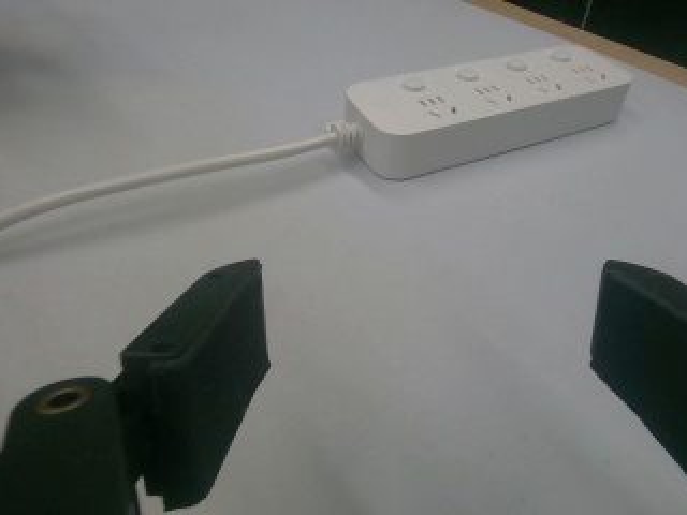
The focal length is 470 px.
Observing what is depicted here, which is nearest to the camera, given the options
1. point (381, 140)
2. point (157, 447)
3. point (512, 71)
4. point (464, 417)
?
point (157, 447)

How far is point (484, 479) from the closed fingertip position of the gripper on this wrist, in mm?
92

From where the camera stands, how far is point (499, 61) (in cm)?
32.6

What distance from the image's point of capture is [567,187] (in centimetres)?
27.6

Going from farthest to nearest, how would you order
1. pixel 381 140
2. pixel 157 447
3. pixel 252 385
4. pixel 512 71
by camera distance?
pixel 512 71 → pixel 381 140 → pixel 252 385 → pixel 157 447

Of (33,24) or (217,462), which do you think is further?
(33,24)

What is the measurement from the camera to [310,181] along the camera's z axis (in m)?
0.277

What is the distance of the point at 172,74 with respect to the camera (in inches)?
14.60

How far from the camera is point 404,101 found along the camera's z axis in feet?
0.922

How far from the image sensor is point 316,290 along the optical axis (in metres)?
0.219

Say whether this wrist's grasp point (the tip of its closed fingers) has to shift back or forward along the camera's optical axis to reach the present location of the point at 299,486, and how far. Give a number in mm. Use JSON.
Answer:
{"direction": "forward", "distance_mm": 48}

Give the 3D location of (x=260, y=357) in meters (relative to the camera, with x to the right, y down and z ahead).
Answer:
(-0.016, 0.020, 0.093)

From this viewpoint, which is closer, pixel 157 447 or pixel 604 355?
pixel 157 447

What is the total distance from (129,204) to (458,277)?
17.9cm

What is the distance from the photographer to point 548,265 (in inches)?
9.13

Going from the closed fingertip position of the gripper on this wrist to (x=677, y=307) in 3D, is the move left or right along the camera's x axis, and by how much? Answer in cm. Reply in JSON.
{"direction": "right", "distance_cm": 3.9}

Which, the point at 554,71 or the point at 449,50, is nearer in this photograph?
the point at 554,71

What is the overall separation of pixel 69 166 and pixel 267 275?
0.151 meters

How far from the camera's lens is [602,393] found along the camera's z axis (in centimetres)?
18.2

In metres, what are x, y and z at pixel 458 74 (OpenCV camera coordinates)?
(0.077, -0.123, 0.306)

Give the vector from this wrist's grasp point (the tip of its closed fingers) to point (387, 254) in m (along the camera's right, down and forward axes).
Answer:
(0.006, -0.008, 0.124)

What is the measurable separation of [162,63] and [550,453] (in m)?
0.386

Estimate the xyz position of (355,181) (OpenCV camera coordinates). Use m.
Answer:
(0.007, -0.045, 0.277)

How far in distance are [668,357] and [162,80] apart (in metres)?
0.378

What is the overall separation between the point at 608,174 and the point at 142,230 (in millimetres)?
277

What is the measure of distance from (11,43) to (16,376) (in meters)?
0.339

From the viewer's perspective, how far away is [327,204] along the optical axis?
26.2 centimetres
